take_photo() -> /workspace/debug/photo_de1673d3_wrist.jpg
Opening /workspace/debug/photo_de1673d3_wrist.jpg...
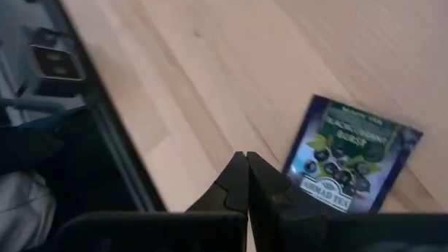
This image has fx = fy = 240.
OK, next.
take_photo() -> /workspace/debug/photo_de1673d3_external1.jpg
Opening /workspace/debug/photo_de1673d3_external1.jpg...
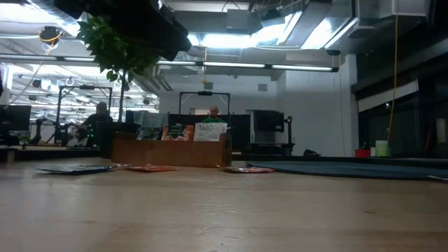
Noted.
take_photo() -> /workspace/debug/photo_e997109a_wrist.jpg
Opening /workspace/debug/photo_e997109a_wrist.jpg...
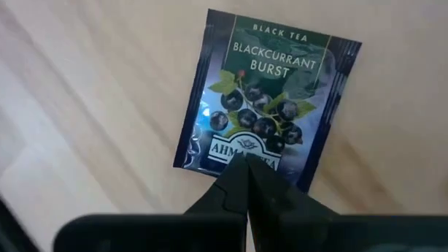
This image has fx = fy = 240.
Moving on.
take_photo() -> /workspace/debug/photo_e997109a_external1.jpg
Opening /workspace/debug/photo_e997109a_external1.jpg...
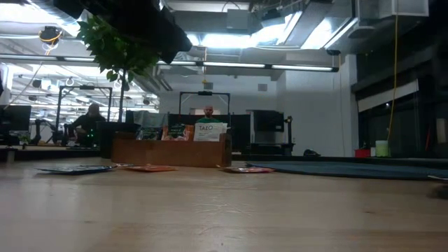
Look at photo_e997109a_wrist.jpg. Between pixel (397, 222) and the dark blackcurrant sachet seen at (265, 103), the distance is 0.067 m.
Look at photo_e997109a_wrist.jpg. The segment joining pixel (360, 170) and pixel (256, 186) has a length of 0.044 m.
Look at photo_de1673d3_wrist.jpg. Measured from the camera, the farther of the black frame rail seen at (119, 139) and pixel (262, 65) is the black frame rail seen at (119, 139).
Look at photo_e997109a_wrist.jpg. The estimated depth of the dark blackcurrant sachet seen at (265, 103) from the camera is 0.097 m.
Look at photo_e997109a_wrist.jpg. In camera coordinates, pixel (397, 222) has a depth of 0.035 m.
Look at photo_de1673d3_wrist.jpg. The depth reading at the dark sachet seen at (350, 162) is 0.152 m.
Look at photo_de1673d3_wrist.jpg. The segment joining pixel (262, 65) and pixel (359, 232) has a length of 0.156 m.
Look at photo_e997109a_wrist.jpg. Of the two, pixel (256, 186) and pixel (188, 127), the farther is pixel (188, 127).
